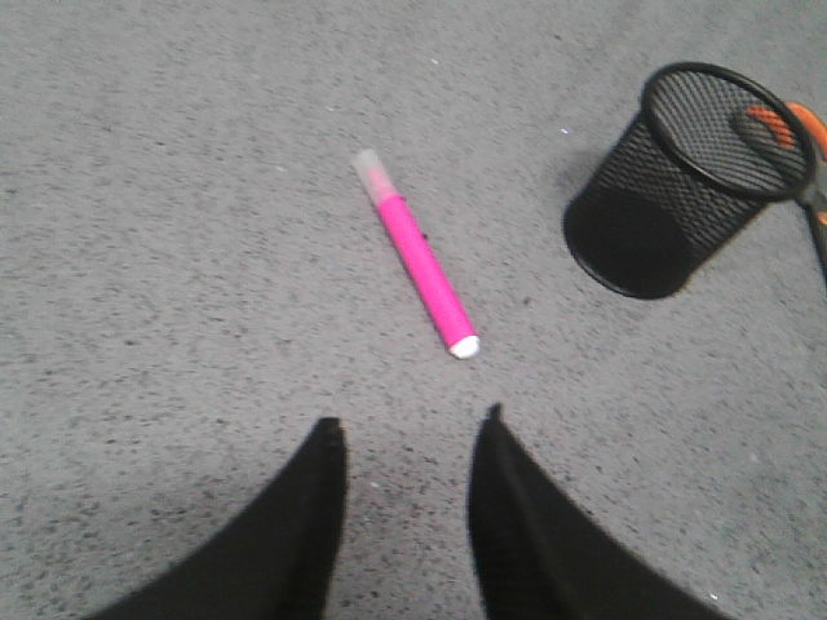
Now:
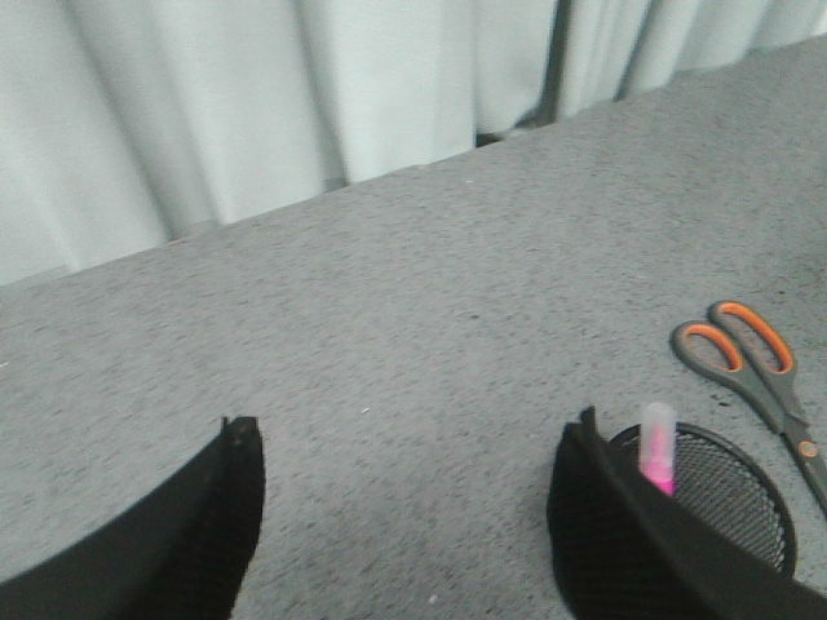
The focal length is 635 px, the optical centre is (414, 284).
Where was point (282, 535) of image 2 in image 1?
[338, 109]
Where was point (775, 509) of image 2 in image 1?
[801, 157]
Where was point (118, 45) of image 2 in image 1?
out of view
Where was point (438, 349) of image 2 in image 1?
[515, 44]
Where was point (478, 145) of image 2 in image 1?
out of view
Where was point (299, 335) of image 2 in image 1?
out of view
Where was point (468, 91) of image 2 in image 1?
out of view
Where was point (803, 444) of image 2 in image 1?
[822, 218]
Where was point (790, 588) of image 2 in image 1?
on the gripper
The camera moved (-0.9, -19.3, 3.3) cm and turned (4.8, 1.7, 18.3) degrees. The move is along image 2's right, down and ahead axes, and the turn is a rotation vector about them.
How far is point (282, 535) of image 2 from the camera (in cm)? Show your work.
In image 1: (338, 109)
Lens distortion: small
Corrected for the turn = (338, 109) rotated by (-4.8, -1.7, -18.3) degrees = (278, 198)
Shift in y = 198 - 535 = -337 px
Pixels from centre = 198 - 284 = -86 px
Depth = (focal length * move down - pixels from centre * move ahead) / shift = (635 * (-19.3) - (-86) * 3.3) / (-337) = (-12255.5 - (-283.8)) / (-337) = -11971.7 / (-337) = 35.5 cm
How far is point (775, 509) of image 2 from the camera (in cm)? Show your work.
In image 1: (801, 157)
Lens distortion: small
Corrected for the turn = (801, 157) rotated by (-4.8, -1.7, -18.3) degrees = (720, 105)
Shift in y = 105 - 509 = -404 px
Pixels from centre = 105 - 284 = -179 px
Depth = (focal length * move down - pixels from centre * move ahead) / shift = (635 * (-19.3) - (-179) * 3.3) / (-404) = (-12255.5 - (-590.7)) / (-404) = -11664.8 / (-404) = 28.9 cm
